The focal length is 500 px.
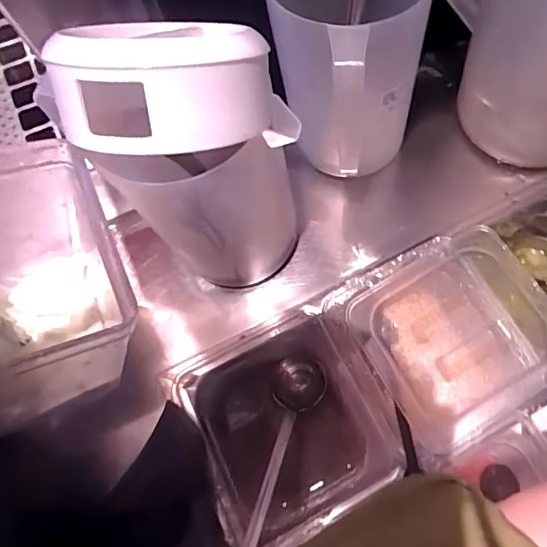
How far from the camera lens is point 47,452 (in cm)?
55.1

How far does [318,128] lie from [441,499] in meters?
0.360

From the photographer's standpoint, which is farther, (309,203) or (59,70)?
(309,203)

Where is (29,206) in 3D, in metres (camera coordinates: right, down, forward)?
(-0.176, -0.053, 0.396)

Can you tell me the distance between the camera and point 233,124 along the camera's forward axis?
293mm

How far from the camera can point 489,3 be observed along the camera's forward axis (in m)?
0.429

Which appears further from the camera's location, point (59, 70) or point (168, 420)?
point (168, 420)

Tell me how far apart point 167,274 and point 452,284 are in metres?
0.302

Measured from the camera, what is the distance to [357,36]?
351mm

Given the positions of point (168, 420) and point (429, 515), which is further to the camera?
point (168, 420)

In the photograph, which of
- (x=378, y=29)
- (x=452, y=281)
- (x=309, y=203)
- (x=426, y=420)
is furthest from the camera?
(x=309, y=203)

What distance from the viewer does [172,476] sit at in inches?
18.02

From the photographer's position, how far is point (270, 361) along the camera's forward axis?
1.765ft

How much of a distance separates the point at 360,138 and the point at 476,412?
11.05 inches

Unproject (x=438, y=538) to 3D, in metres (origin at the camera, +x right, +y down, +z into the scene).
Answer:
(0.079, 0.121, 0.232)

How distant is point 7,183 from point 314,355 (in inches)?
12.00

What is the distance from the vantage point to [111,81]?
0.870 feet

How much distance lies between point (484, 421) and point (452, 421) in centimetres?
2.9

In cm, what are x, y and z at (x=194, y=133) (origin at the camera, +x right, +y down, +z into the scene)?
(-4.1, -8.0, 28.4)

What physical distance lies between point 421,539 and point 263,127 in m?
0.244

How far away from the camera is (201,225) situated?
38.7 centimetres

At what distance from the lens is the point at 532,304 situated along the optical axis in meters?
0.447

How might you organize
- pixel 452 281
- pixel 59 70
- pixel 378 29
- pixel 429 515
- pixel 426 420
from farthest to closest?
pixel 452 281, pixel 426 420, pixel 378 29, pixel 59 70, pixel 429 515
